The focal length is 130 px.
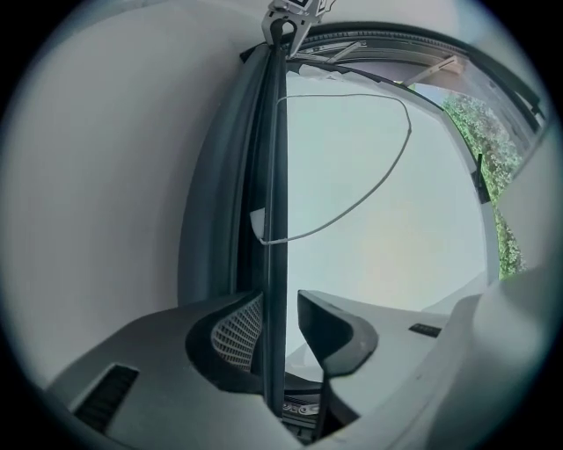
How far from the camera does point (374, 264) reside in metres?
0.196

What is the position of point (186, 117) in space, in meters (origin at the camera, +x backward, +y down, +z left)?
(-0.152, -0.175, 0.156)

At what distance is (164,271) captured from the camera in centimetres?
13.1

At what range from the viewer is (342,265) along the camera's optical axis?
0.199 meters

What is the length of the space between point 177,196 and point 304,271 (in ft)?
0.718

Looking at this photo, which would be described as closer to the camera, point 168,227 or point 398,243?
point 168,227

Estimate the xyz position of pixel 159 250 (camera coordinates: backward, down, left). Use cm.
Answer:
(-12.9, 3.2, 15.2)

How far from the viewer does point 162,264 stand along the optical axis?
0.425ft

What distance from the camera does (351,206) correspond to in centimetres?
21.9

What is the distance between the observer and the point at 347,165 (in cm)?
23.7

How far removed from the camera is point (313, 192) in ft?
0.750

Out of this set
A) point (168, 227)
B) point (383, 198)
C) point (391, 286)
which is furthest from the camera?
point (383, 198)

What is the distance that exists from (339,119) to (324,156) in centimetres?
14.6

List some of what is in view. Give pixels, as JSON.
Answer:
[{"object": "bar", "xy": [274, 175]}]

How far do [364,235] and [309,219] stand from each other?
102 millimetres

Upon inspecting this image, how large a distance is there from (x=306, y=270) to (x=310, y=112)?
1.208ft

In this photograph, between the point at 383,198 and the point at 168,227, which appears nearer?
the point at 168,227

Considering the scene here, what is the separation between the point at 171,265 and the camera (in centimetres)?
14.1
